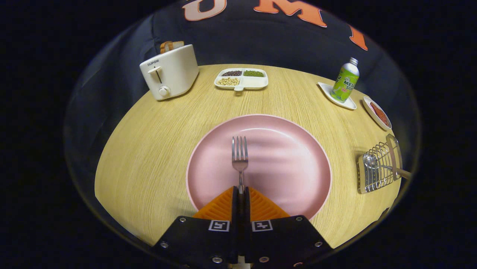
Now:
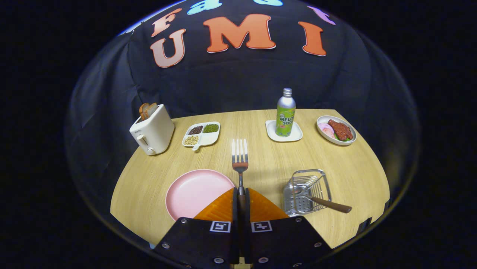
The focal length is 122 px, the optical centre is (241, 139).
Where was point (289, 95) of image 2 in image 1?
[355, 64]
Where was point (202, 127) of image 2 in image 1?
[241, 71]
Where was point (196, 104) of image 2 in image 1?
[228, 54]
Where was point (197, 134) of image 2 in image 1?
[236, 76]
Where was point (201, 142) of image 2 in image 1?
[243, 84]
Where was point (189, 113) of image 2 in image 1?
[219, 62]
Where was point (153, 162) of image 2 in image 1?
[163, 109]
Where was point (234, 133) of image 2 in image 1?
[285, 84]
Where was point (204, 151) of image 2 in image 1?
[250, 96]
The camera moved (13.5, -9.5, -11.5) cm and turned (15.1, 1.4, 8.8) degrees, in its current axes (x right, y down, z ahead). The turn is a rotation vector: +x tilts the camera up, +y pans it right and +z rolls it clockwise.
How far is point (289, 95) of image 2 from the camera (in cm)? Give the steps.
In image 1: (355, 64)
Lens distortion: too large to triangulate
Depth by eye ≈ 32.7 cm
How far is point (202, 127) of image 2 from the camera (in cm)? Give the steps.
In image 1: (241, 71)
Lens distortion: too large to triangulate
Depth by eye ≈ 53.5 cm
